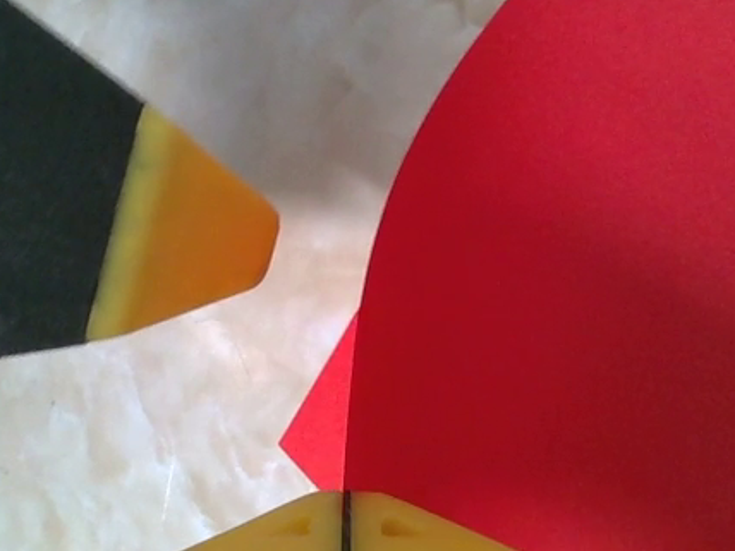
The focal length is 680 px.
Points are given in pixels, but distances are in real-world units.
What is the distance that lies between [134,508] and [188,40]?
0.15 metres

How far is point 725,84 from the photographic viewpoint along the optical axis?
0.12 meters

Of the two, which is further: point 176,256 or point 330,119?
point 330,119

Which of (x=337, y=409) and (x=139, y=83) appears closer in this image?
(x=337, y=409)

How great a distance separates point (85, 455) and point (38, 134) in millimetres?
164

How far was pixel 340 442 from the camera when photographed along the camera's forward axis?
166mm

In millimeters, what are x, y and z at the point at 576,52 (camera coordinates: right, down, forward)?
(43, -47, 142)

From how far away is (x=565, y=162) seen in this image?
140mm

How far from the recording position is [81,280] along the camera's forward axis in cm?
9.4

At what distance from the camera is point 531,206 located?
5.64 inches

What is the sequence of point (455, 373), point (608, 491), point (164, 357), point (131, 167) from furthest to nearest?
point (164, 357)
point (455, 373)
point (608, 491)
point (131, 167)

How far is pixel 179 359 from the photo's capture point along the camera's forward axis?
0.666 feet

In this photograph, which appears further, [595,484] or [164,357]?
[164,357]

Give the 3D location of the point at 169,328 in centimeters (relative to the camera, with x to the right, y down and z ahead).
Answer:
(-6.2, 1.7, 20.8)

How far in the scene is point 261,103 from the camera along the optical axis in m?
0.20

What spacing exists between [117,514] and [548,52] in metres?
0.18

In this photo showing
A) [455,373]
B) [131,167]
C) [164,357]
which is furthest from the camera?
[164,357]

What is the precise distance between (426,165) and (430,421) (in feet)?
0.19

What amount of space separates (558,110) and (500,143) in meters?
0.01

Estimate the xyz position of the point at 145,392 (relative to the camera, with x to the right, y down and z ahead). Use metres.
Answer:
(-0.070, 0.037, 0.210)

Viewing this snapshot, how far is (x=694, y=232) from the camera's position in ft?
0.41

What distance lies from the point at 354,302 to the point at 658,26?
0.09m

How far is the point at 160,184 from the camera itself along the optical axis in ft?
0.32
